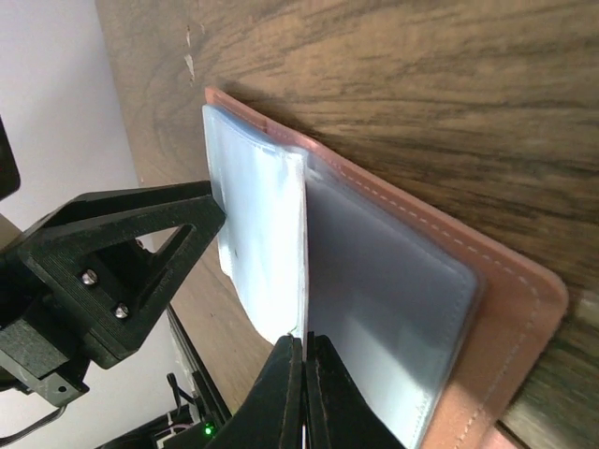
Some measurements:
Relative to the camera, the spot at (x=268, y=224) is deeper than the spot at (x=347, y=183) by 35 mm.
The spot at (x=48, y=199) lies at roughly 529 mm from the camera.
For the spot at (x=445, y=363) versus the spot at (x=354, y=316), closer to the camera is the spot at (x=445, y=363).
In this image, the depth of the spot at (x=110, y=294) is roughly 160 mm.
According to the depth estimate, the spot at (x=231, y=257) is 186 mm from the camera.
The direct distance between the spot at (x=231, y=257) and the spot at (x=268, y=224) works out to 56 mm.
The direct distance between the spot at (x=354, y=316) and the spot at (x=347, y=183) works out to 41 mm.
